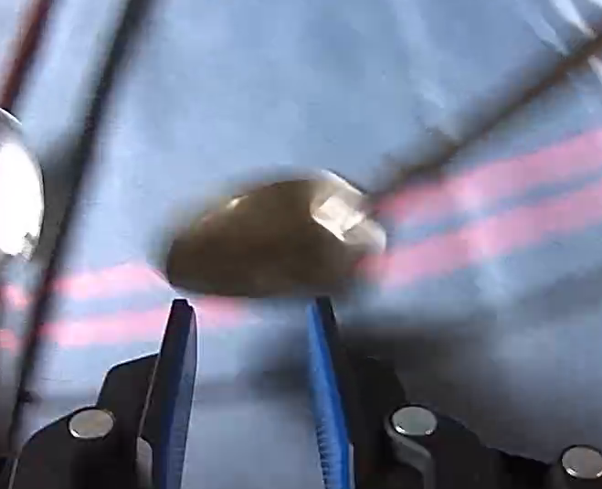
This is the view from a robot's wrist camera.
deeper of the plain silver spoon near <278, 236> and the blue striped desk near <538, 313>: the plain silver spoon
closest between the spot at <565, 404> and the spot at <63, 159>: the spot at <565, 404>
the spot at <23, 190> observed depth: 17.8 cm
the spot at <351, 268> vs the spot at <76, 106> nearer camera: the spot at <351, 268>
